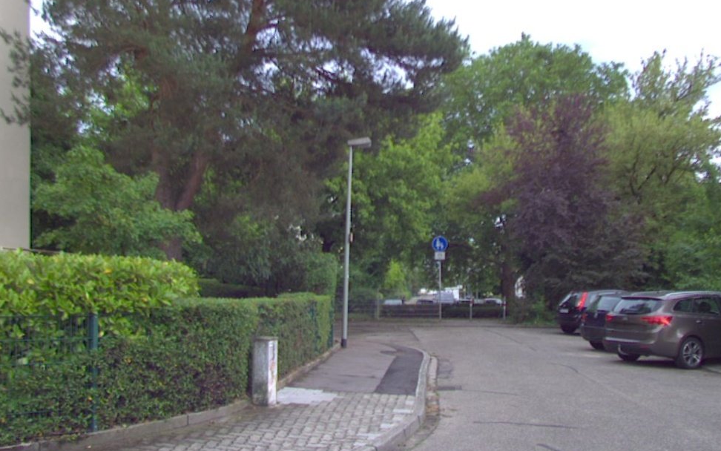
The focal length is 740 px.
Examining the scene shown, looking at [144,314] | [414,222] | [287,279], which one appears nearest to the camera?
[144,314]

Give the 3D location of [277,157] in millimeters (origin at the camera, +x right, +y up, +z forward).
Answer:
(-1787, 1403, 15925)

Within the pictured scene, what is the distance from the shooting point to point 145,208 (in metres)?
11.7

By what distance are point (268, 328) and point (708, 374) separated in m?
8.80

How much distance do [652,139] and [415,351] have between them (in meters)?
19.3

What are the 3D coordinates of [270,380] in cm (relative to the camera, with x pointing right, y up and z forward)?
(-103, -173, 836)

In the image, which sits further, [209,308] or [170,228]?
[170,228]

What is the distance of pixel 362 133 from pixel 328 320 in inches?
219

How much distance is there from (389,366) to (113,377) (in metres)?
7.82

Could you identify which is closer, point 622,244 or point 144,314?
point 144,314

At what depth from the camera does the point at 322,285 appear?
1559 cm

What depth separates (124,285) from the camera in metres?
6.77

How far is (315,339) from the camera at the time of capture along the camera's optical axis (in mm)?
12834

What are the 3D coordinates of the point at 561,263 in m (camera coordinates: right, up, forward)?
(7.33, -1.39, 27.26)

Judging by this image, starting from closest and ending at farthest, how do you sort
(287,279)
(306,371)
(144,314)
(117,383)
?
(117,383) → (144,314) → (306,371) → (287,279)

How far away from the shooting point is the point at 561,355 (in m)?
17.0

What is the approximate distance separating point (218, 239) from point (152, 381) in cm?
1323

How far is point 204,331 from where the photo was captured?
7310 millimetres

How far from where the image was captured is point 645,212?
31352mm

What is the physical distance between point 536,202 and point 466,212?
10.6 m

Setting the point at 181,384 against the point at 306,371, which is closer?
the point at 181,384

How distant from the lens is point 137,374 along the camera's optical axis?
6.71 meters

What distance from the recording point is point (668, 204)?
32231mm
